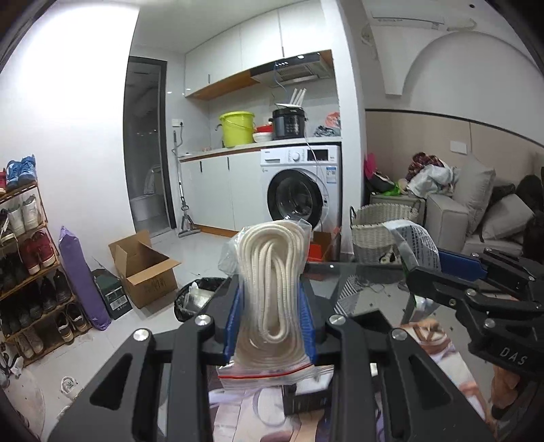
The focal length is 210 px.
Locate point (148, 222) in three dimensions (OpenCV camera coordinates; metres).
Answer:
(-1.370, -0.044, 2.070)

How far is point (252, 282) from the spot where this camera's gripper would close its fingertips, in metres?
0.02

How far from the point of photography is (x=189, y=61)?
1.82 meters

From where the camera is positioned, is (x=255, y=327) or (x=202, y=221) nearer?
(x=255, y=327)

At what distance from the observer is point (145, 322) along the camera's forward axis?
890mm

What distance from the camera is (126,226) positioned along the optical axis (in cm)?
119.1

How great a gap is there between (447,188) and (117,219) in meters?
2.30

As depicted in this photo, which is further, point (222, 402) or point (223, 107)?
point (223, 107)

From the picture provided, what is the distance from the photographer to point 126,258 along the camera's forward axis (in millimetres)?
929

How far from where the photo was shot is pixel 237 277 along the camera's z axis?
11.3 cm

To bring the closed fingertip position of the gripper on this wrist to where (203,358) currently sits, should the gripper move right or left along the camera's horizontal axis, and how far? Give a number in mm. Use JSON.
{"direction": "left", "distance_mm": 25}

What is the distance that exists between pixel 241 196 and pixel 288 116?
80.6 centimetres

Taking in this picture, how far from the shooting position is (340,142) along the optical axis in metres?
1.27

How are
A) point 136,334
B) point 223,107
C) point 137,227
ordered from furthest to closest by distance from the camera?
point 223,107, point 137,227, point 136,334

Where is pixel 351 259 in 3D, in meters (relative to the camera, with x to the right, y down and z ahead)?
(0.547, 0.227, 1.331)

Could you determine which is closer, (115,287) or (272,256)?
(272,256)

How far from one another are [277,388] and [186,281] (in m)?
1.24

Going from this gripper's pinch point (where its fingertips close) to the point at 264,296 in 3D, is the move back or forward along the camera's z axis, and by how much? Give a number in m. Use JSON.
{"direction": "back", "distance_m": 0.021}

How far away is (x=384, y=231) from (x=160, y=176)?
222.1 centimetres

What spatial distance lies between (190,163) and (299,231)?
7.388 ft

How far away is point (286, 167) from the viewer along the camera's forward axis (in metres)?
1.42

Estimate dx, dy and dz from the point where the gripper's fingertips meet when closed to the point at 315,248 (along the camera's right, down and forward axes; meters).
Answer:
(0.264, 0.096, 1.069)

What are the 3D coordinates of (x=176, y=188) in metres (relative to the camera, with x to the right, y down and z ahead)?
(-1.064, -0.424, 2.168)

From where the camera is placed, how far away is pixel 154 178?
2035mm

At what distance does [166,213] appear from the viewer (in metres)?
2.23

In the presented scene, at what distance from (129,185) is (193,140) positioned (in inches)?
36.86

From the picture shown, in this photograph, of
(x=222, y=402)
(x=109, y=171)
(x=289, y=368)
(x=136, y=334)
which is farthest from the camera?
(x=109, y=171)
